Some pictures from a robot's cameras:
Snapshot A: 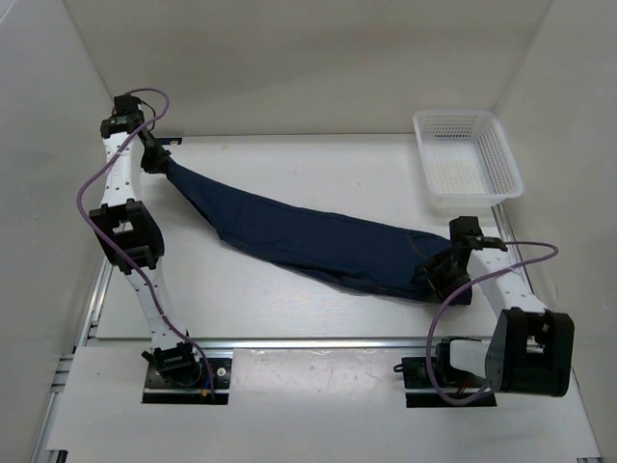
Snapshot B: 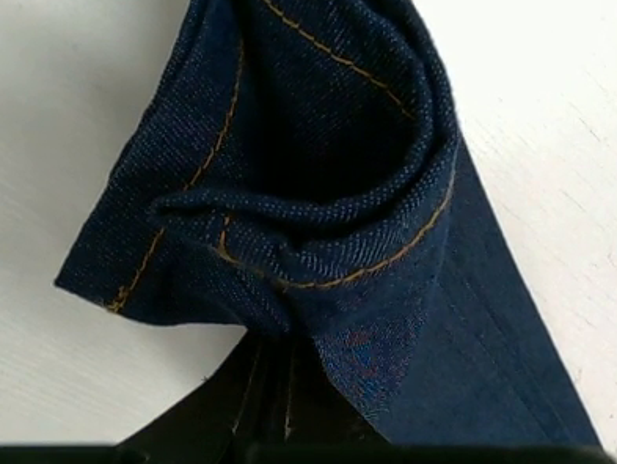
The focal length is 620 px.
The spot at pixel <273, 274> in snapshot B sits 130 mm from the camera.
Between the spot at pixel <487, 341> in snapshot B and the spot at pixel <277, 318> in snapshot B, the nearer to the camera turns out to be the spot at pixel <277, 318> in snapshot B.
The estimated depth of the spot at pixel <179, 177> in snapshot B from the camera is 153 mm.
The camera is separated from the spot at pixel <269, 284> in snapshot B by 132 mm.
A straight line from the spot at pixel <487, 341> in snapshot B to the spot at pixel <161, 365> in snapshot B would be 173 mm long.
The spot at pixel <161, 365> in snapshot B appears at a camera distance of 305 mm.
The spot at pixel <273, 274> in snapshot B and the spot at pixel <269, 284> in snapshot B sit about 3 mm from each other.
